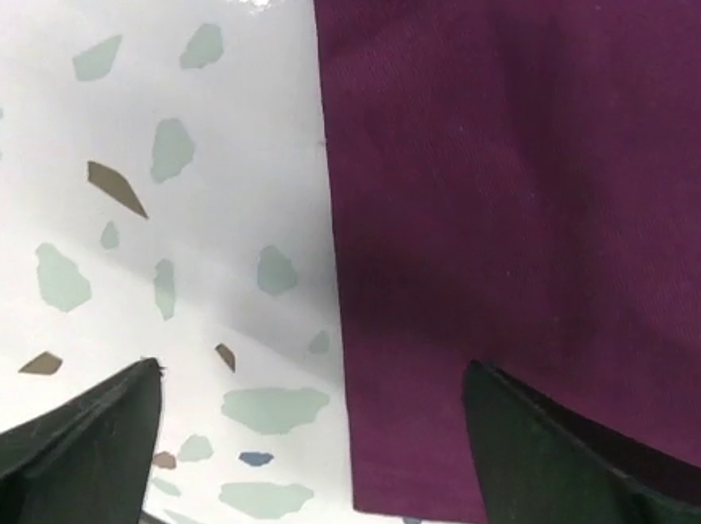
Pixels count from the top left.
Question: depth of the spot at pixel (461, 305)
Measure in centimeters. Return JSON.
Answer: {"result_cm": 15.2}

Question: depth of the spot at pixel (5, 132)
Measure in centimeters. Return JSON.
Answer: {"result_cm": 15.0}

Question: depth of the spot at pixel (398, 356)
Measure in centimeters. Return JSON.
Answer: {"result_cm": 16.3}

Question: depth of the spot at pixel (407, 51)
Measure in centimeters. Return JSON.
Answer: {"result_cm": 12.4}

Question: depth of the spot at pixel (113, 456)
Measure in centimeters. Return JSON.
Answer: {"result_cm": 10.9}

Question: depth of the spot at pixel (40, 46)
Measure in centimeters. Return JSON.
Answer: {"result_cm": 13.7}

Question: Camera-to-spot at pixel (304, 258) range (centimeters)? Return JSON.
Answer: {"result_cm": 15.4}

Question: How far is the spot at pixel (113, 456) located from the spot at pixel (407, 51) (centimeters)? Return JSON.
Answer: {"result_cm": 9.4}

